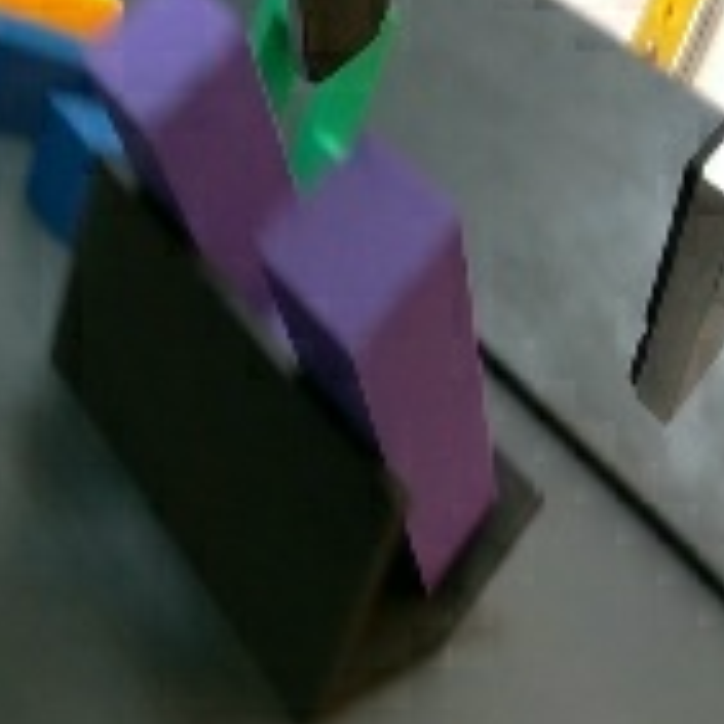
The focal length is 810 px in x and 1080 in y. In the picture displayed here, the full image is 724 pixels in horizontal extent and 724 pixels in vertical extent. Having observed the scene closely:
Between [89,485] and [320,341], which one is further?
[89,485]

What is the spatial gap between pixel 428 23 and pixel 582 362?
22.1 cm

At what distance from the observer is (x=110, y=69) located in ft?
0.629

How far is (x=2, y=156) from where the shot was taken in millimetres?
326

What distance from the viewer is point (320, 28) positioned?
14.1cm

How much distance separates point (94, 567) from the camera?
0.190m

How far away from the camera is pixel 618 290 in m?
0.416

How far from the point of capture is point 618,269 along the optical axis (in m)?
0.422

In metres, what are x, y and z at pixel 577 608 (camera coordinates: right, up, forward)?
(0.077, -0.066, 0.280)

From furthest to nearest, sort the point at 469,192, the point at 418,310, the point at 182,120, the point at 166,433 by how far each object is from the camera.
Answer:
1. the point at 469,192
2. the point at 166,433
3. the point at 182,120
4. the point at 418,310

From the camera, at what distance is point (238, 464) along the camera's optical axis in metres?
0.194

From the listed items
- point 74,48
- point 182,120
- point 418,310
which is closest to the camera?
point 418,310

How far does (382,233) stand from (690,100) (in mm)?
381

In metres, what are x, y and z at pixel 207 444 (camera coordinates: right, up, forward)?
(-0.037, -0.015, 0.201)

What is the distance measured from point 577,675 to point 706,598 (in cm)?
12.1

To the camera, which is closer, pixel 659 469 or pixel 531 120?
pixel 659 469

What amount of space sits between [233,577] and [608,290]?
28.2 cm

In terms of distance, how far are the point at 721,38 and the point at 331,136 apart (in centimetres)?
30.0

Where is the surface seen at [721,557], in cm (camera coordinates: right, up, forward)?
(16.1, -6.6, 34.7)

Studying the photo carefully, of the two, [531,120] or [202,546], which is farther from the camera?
[531,120]

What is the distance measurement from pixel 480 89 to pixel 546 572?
0.278m

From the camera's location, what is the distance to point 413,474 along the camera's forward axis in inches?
7.36

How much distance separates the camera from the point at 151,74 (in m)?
0.189
